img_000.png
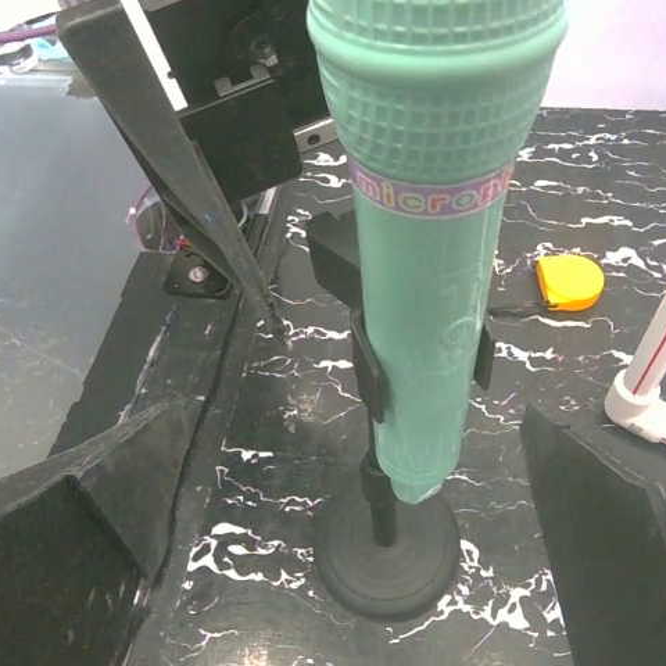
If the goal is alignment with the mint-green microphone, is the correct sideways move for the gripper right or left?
right
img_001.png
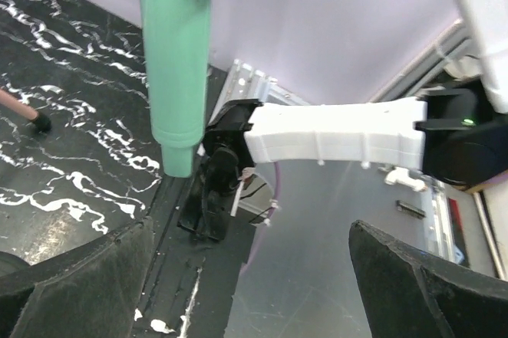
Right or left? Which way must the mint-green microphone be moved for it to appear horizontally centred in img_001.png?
right
